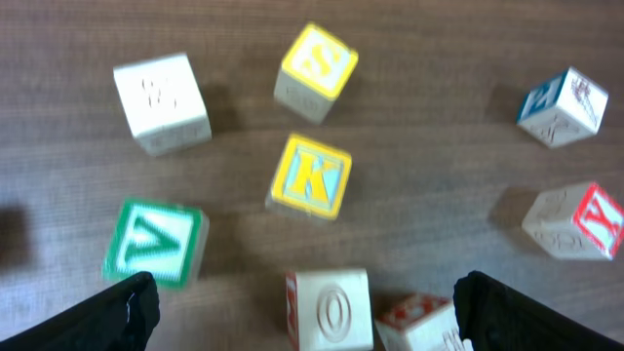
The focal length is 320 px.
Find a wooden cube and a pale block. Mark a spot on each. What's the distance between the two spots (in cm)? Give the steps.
Wooden cube: pixel (319, 62), depth ≈ 15.3 cm
Pale block: pixel (572, 220), depth ≈ 16.4 cm
Gap across the image ≈ 15.4 cm
Depth gap = 16.4 − 15.3 = 1.1 cm
Straight-line distance = √(gap across the image² + depth gap²) = √(15.4² + 1.1²) = 15.4 cm
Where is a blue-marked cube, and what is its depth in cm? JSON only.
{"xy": [562, 111], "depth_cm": 18.3}
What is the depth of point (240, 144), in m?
0.17
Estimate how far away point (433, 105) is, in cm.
20.0
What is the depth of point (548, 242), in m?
0.18
